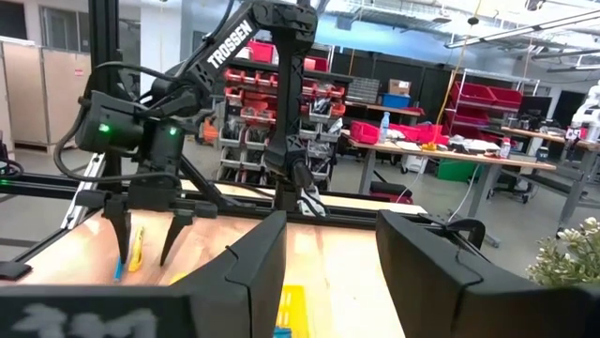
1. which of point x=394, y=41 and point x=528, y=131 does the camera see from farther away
point x=394, y=41
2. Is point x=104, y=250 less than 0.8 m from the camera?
yes
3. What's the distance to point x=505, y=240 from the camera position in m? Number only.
2.70
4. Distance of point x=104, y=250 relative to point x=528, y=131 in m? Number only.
4.14
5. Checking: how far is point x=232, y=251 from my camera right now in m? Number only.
0.07
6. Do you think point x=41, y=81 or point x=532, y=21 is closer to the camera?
point x=41, y=81
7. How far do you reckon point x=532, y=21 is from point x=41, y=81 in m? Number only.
6.11
